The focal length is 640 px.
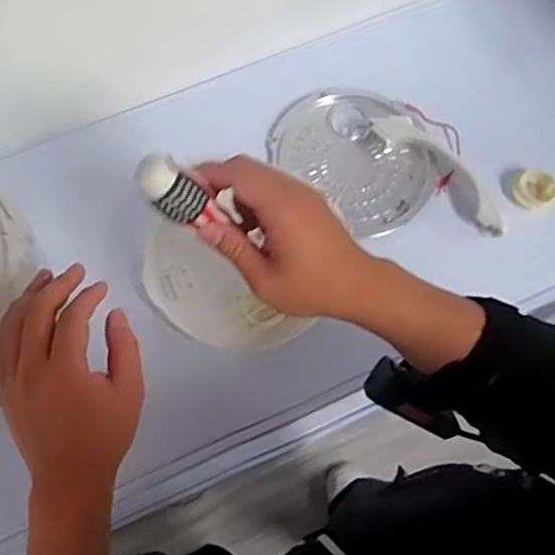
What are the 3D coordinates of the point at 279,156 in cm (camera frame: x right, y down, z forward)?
(0.1, -14.4, 75.2)

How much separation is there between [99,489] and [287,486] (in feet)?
4.380

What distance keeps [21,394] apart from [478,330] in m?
0.310

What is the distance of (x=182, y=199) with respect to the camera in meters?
0.416

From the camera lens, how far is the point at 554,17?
0.878 metres

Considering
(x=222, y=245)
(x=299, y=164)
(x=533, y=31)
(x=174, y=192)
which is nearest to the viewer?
(x=174, y=192)

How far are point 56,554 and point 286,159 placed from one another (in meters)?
0.490

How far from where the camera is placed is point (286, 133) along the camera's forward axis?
76.5 cm

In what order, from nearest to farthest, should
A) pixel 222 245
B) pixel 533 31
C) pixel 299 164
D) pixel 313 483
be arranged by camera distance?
pixel 222 245, pixel 299 164, pixel 533 31, pixel 313 483

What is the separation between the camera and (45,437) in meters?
0.414

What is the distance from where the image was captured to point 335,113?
2.642ft

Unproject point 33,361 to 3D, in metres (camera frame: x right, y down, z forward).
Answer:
(-0.160, 0.055, 0.409)

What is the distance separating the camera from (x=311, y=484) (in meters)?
1.695

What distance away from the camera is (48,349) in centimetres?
41.4

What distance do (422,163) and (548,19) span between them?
0.309 metres

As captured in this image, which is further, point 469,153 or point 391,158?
point 469,153

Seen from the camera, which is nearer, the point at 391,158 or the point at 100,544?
the point at 100,544

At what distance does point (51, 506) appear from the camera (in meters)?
0.414

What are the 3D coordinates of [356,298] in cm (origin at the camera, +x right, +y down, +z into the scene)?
(5.2, 1.3, 44.8)

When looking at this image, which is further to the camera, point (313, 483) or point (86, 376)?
point (313, 483)

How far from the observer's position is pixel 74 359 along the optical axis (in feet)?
1.377

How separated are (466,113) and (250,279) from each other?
2.076 feet
